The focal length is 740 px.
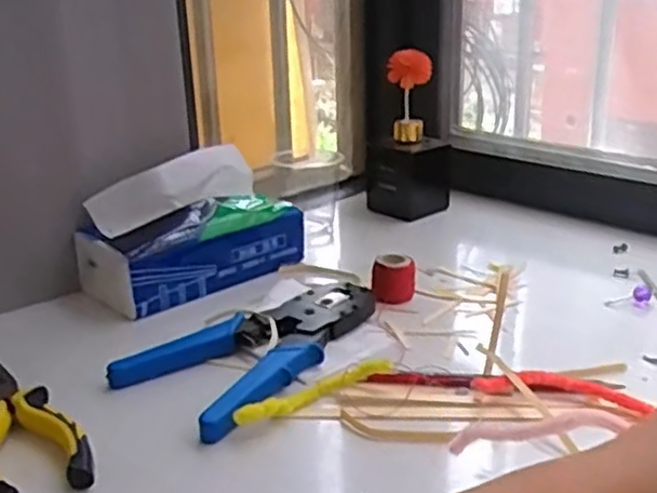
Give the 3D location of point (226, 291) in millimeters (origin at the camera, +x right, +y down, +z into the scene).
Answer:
(-86, 38, 629)

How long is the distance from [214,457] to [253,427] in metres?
0.028

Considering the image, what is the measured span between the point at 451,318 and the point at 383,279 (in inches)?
2.55

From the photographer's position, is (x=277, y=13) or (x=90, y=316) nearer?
(x=90, y=316)

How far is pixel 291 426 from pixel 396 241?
345 millimetres

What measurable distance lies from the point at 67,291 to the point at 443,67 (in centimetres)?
49.9

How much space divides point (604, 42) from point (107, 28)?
57.3 cm

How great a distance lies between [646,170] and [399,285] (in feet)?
1.034

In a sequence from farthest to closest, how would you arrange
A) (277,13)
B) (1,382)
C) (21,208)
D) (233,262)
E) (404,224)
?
(277,13), (404,224), (233,262), (21,208), (1,382)

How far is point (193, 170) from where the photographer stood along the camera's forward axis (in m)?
0.628

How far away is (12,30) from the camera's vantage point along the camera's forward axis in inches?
22.02

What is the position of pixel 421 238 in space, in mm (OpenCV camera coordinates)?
(96, -8, 757)

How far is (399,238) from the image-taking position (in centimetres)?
75.5

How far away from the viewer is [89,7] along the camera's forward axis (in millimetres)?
591

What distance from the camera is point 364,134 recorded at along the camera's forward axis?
963 mm

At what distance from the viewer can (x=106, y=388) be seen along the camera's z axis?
0.483 meters

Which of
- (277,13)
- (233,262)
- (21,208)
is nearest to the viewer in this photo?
(21,208)

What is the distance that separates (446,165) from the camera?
812 millimetres

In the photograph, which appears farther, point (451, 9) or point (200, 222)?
point (451, 9)

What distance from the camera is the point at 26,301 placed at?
23.66 inches

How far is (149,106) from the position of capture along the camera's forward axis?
630 mm

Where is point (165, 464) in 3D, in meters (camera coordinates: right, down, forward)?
(-0.089, 0.120, 0.410)
